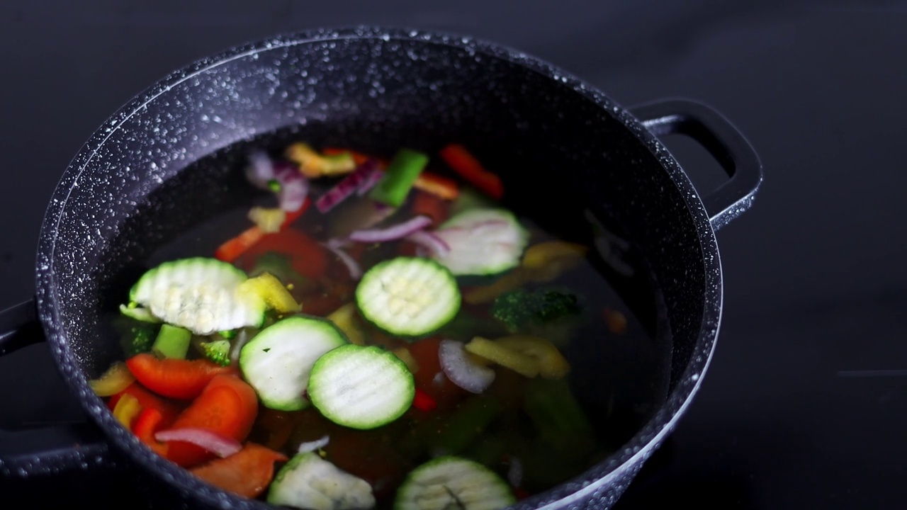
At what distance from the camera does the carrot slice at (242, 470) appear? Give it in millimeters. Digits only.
500
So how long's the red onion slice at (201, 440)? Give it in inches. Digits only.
1.3
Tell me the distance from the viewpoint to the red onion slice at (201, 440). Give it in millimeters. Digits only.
503
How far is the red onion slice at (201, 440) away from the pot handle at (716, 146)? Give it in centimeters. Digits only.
24.5
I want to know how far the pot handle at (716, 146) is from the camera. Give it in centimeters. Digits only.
56.2
